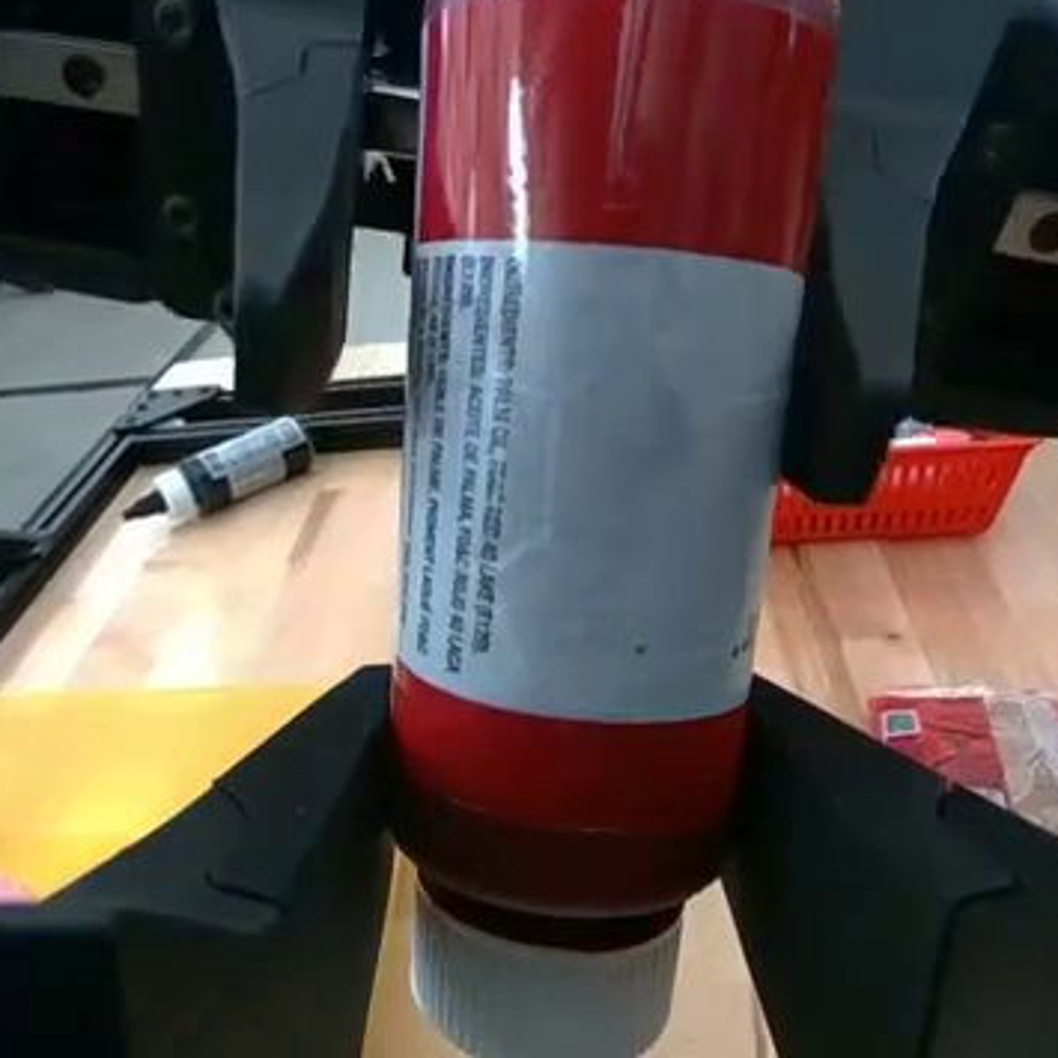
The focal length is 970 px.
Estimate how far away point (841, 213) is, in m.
0.09
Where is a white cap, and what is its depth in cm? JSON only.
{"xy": [523, 999], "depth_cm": 8.6}
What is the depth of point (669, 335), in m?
0.07
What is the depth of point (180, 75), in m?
0.12
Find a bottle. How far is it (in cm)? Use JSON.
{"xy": [627, 102], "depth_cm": 6.9}
